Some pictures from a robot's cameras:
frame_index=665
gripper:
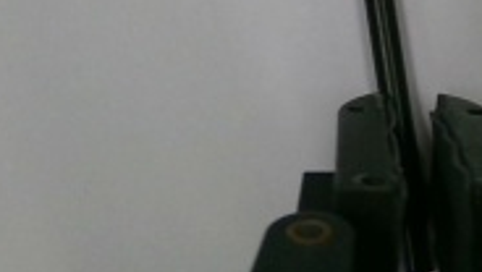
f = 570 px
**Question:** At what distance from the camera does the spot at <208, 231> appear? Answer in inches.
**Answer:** 4.4 inches

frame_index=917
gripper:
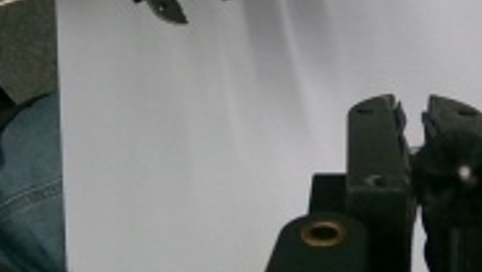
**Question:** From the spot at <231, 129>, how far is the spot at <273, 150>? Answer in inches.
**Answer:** 1.1 inches

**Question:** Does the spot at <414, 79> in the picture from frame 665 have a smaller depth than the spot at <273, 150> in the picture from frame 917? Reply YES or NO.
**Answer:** YES

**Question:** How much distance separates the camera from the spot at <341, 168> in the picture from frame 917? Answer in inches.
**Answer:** 11.1 inches

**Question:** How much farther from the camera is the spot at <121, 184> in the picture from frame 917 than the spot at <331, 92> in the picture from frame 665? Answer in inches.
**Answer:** 8.3 inches

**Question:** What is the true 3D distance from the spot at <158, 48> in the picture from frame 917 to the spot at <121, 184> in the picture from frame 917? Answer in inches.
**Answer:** 3.3 inches

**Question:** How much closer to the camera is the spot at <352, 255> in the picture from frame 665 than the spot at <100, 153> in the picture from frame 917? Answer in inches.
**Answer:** 10.6 inches

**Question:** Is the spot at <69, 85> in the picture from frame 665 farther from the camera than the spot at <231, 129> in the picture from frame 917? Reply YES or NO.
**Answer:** NO

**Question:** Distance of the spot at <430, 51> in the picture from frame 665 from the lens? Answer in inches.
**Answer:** 4.0 inches

